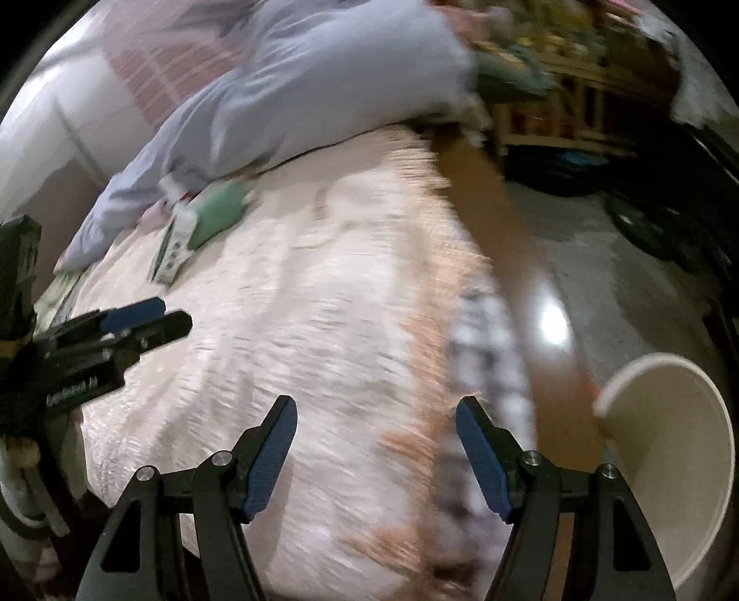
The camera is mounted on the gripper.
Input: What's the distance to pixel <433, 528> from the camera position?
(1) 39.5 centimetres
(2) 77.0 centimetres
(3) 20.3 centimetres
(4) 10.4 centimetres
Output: 4
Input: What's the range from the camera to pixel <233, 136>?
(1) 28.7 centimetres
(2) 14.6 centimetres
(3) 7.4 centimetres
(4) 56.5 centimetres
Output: 1
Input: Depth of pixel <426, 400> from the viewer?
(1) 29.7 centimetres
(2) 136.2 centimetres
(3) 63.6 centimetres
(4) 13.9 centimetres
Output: 4
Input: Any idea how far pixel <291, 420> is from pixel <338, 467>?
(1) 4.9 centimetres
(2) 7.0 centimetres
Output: 1
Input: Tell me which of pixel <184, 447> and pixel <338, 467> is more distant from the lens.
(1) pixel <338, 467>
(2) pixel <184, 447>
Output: 2
